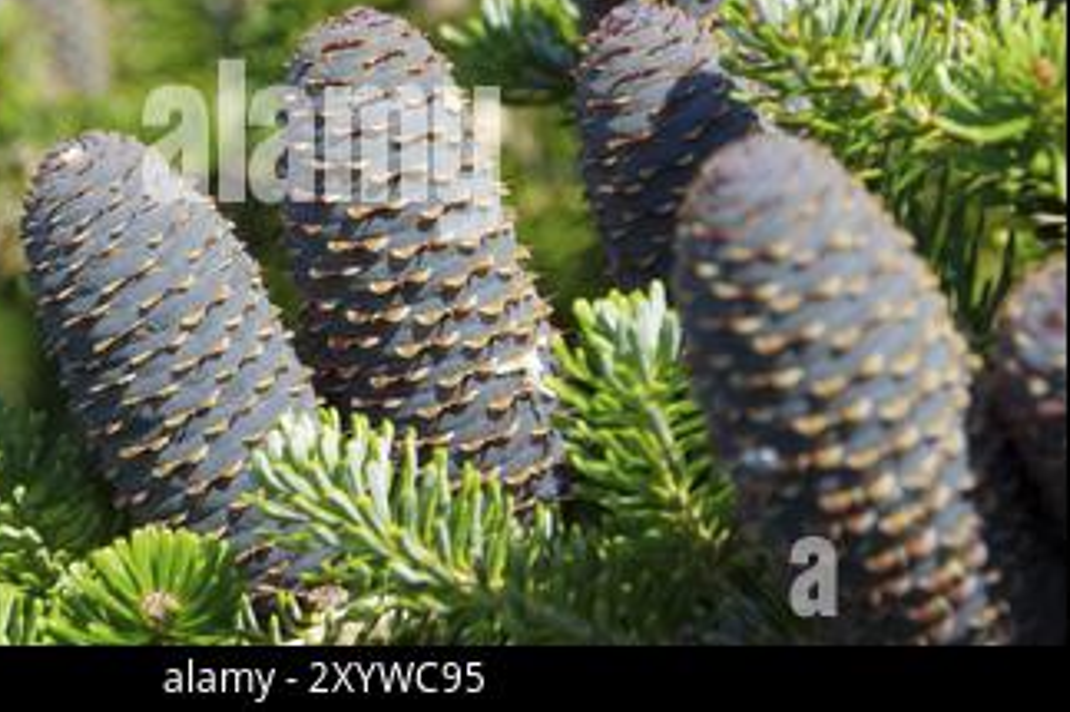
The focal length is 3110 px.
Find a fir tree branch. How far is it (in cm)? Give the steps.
Pixel: (468, 551)
Edges: (263, 491), (766, 617)
Span in the image = √((766 - 263)² + (617 - 491)²) = 519 px
Actual span ≈ 7.0 cm
Depth = focal length × actual span / span in the image = 3110 × 7.0 / 519 = 41.9 cm
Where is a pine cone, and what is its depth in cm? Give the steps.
Pixel: (839, 389)
Edges: (740, 144), (939, 640)
Span in the image = √((939 - 740)² + (640 - 144)²) = 534 px
Actual span ≈ 6.7 cm
Depth = focal length × actual span / span in the image = 3110 × 6.7 / 534 = 39.0 cm
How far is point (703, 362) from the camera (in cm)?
38.9
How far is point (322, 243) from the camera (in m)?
0.45
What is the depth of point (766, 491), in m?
0.39
